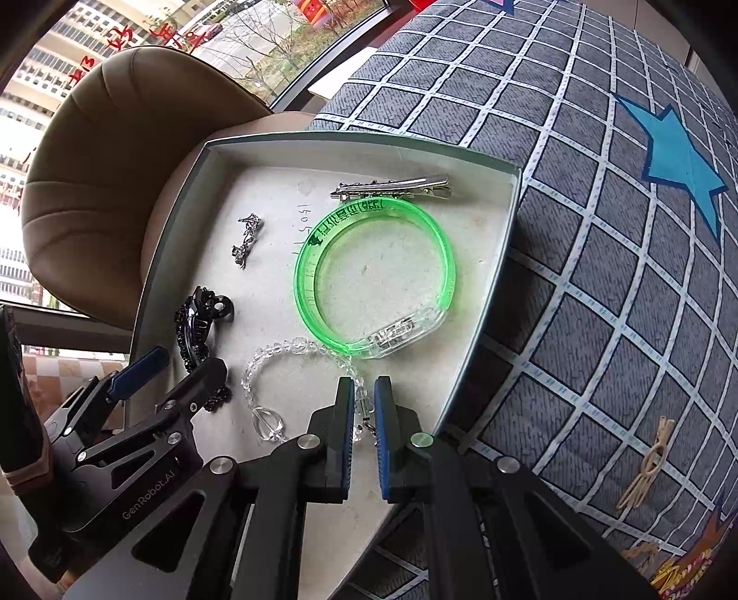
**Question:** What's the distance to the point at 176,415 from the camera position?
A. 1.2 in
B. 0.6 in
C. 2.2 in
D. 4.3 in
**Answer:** D.

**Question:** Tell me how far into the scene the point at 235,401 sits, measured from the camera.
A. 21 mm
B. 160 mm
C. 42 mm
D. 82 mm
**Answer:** B.

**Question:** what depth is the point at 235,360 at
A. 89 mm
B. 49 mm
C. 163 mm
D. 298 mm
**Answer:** C.

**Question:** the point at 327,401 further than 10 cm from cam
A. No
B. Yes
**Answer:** B.

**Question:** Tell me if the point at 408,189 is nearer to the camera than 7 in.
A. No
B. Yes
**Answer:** B.

